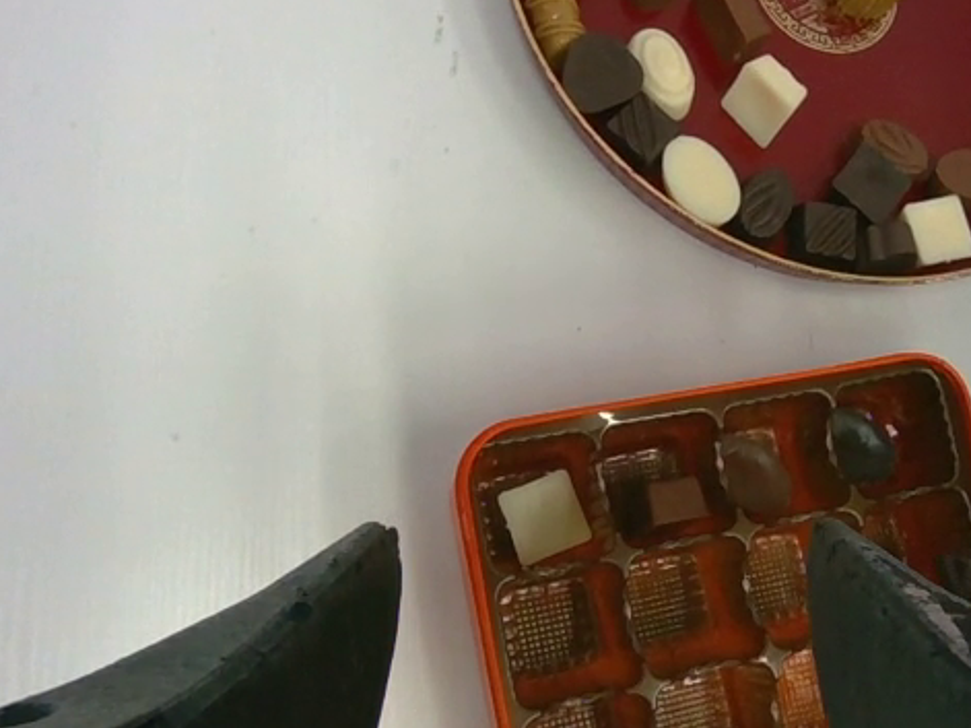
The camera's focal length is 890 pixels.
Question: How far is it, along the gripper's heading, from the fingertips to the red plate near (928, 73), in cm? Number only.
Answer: 30.0

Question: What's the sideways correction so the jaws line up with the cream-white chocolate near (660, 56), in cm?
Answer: right by 2.4

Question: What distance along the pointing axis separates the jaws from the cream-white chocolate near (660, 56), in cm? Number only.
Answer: 26.6

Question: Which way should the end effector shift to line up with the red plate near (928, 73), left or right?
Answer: right

